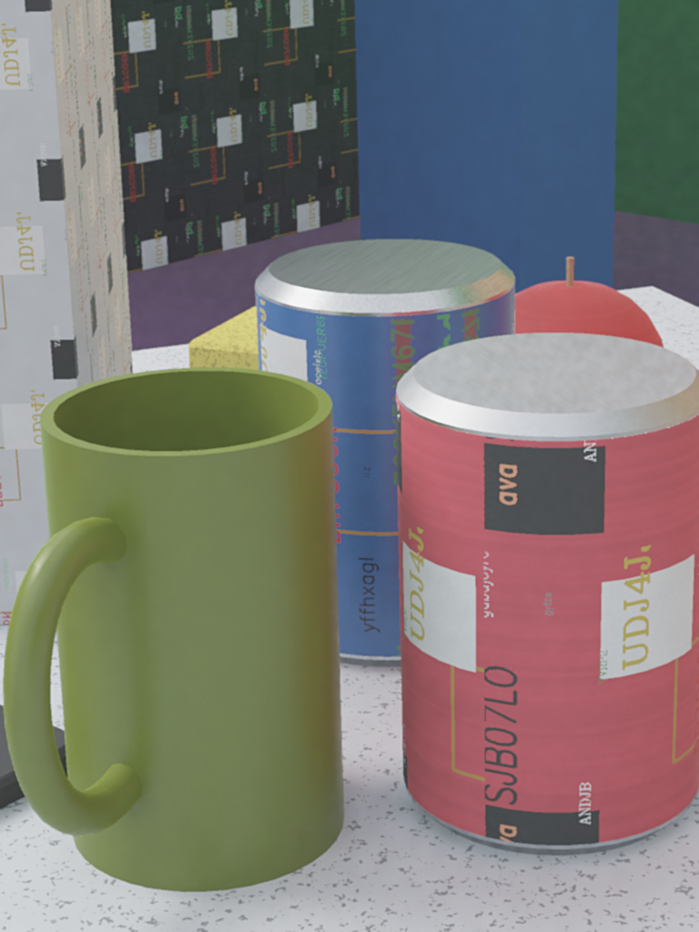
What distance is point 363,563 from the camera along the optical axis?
57.4cm

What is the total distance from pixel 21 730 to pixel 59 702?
143 millimetres

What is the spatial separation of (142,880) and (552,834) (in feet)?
0.32

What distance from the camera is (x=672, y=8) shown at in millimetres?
3803

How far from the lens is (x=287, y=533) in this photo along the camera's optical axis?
0.46m

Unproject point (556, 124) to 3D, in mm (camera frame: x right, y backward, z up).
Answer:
(268, -2651, 442)

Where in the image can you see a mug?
[184, 629]

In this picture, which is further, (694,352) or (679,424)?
(694,352)

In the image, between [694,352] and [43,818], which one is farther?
[694,352]

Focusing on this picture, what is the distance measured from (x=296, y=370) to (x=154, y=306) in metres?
2.87

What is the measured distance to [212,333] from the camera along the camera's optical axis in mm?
801

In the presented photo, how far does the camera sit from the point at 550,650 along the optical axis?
1.522 ft

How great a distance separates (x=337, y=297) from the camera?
1.817 feet

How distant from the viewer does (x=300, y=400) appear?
48.7cm

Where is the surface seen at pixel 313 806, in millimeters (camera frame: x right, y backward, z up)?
(-8, -482, -80)

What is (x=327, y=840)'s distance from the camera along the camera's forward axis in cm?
49.0

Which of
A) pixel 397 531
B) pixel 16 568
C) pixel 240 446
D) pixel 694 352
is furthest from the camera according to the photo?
pixel 694 352

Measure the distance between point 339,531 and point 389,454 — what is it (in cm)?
2.8
